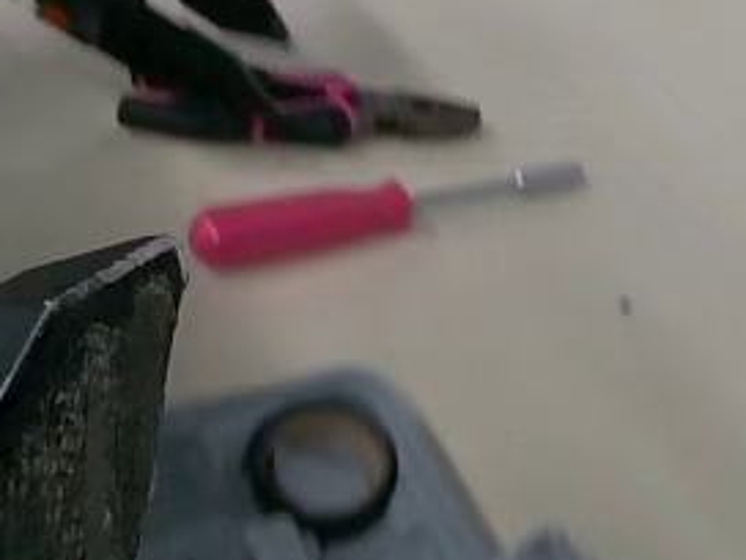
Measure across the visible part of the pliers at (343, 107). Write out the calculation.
True size ≈ 15.0 cm
Endpoints: (122, 100), (478, 112)
Size in the image = √((478 − 122)² + (112 − 100)²) = 356 px
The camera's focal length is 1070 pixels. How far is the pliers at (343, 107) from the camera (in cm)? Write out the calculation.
Depth = focal length × true size / size in the image = 1070 × 15.0 / 356 = 45.1 cm
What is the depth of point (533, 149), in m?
0.467
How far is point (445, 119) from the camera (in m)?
0.460
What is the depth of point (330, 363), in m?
0.353
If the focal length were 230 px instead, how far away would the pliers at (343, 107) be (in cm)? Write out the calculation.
Depth = focal length × true size / size in the image = 230 × 15.0 / 356 = 9.7 cm
